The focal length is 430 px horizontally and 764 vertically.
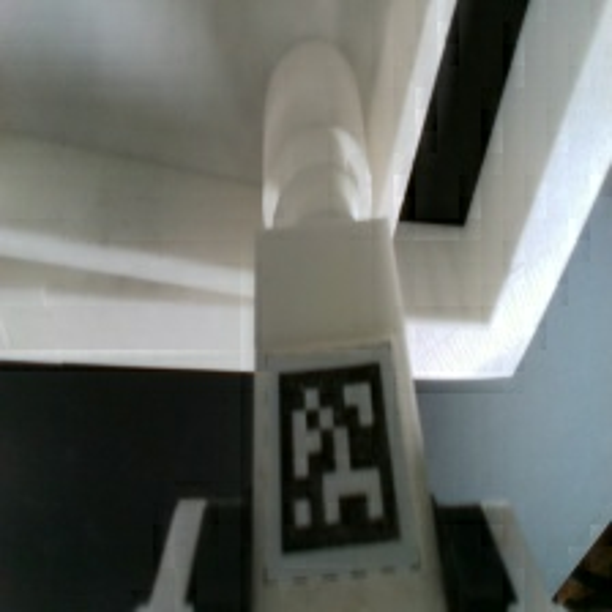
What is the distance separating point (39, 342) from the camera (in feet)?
0.487

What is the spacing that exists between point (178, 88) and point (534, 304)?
12.9 cm

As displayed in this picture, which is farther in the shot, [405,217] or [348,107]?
[405,217]

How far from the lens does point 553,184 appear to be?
13.1 cm

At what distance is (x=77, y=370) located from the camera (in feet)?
0.663

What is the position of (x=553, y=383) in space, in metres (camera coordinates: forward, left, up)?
(0.228, -0.128, -0.025)

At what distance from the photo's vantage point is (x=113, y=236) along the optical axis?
0.136m

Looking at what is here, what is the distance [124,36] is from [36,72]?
29 millimetres

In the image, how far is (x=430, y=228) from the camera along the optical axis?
0.174m

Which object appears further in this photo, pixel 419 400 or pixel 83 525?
pixel 83 525

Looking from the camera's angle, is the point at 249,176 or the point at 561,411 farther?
the point at 561,411

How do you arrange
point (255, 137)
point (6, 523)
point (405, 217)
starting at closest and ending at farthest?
point (255, 137) → point (405, 217) → point (6, 523)

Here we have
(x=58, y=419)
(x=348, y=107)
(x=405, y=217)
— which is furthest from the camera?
(x=58, y=419)

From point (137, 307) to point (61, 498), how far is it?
0.148 m

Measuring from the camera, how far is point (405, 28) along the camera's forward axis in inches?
4.68

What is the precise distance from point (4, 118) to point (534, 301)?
183mm

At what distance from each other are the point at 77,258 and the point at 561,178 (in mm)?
148

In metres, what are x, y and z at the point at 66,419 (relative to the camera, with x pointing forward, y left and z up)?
(0.217, 0.122, -0.033)

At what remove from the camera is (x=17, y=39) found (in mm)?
130

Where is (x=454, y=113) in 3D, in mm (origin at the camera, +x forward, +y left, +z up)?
(153, -51, 37)

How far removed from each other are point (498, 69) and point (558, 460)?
173 mm

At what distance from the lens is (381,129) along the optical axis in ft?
0.445

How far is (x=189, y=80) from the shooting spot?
0.456ft
